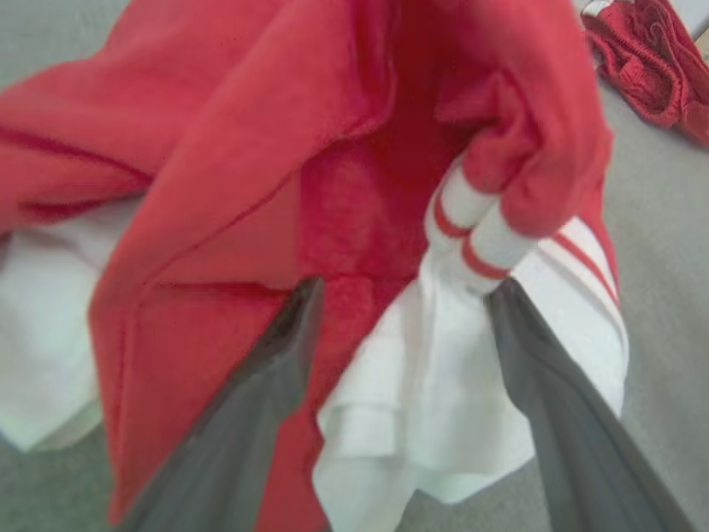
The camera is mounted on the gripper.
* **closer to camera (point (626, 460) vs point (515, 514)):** Point (626, 460).
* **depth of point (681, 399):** 169 mm.
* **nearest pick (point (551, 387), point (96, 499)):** Point (551, 387).
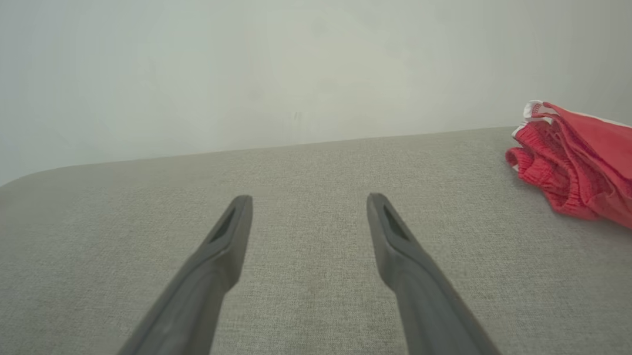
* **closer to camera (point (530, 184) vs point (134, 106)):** Point (530, 184).
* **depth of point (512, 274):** 197 mm.
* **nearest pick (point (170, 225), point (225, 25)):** Point (170, 225).
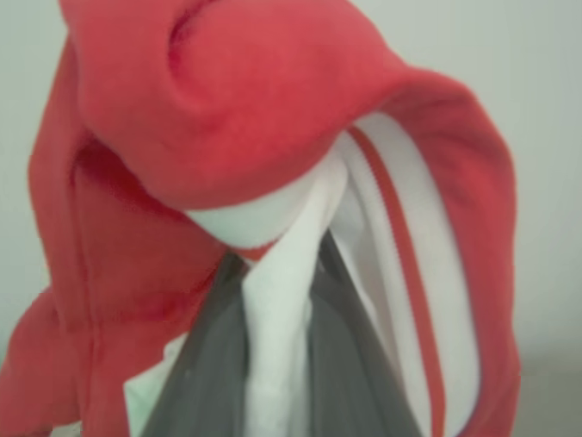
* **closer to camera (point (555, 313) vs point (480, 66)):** Point (480, 66).
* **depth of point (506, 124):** 517 mm.
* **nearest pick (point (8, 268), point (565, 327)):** Point (8, 268).
